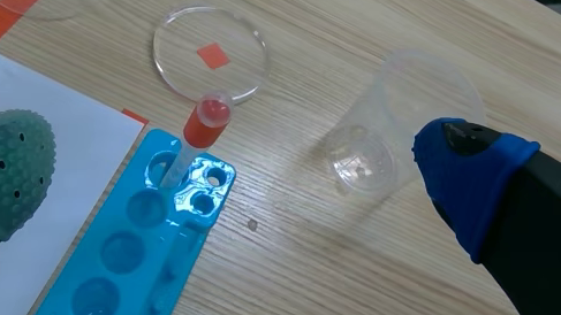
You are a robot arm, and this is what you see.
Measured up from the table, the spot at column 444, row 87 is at 76mm.
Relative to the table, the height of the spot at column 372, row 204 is 0mm.
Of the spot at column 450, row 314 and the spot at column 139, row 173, the spot at column 139, row 173 is higher.
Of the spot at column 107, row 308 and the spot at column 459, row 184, the spot at column 107, row 308 is lower.
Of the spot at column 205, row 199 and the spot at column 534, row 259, the spot at column 205, row 199 is lower.
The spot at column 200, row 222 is 70mm above the table.
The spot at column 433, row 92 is 71mm above the table.
